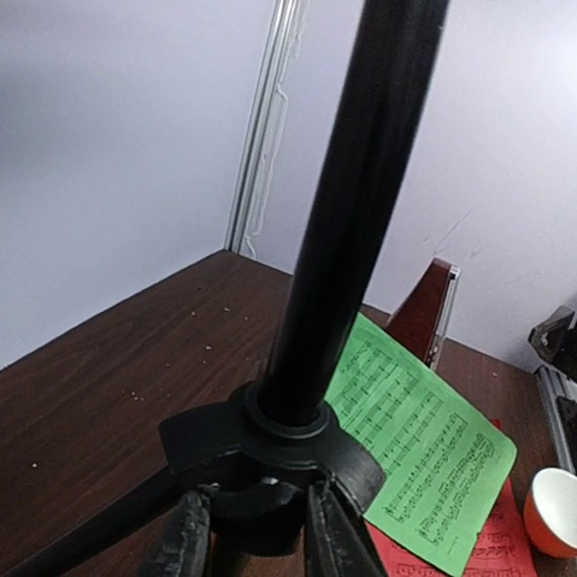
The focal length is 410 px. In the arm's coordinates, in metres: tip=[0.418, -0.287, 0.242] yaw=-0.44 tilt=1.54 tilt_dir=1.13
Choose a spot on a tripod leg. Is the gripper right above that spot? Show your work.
Tripod leg: at (158, 493)
Spot straight below the gripper: below the image
Gap right in the image: about -0.027 m
Gap up in the image: about 0.015 m
Image right, in the arm's axes = (cos(yaw), sin(yaw)) = (cos(-0.44), sin(-0.44)) = (0.905, -0.426)
Image up, in the arm's axes = (-sin(yaw), cos(yaw)) = (0.426, 0.905)
Move = gap right * image right + gap up * image up = -0.027 * (0.905, -0.426) + 0.015 * (0.426, 0.905) = (-0.018, 0.025) m
Goal = tip + move = (0.418, -0.287) + (-0.018, 0.025) = (0.400, -0.262) m
Length of the move = sqrt((-0.018)^2 + 0.025^2) = 0.031 m
Lined up (within 0.02 m)? 0.031 >= 0.02, so no
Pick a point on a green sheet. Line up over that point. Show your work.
Green sheet: at (443, 457)
Spot straight below the gripper: below the image
Gap right in the image: about 0.257 m
Gap up in the image: about 0.227 m
Image right, in the arm's axes = (cos(yaw), sin(yaw)) = (cos(-0.44), sin(-0.44)) = (0.905, -0.426)
Image up, in the arm's axes = (-sin(yaw), cos(yaw)) = (0.426, 0.905)
Move = gap right * image right + gap up * image up = 0.257 * (0.905, -0.426) + 0.227 * (0.426, 0.905) = (0.329, 0.096) m
Goal = tip + move = (0.418, -0.287) + (0.329, 0.096) = (0.747, -0.191) m
Length of the move = sqrt(0.329^2 + 0.096^2) = 0.343 m
Lined up before moving (within 0.02 m)? 0.343 >= 0.02, so no
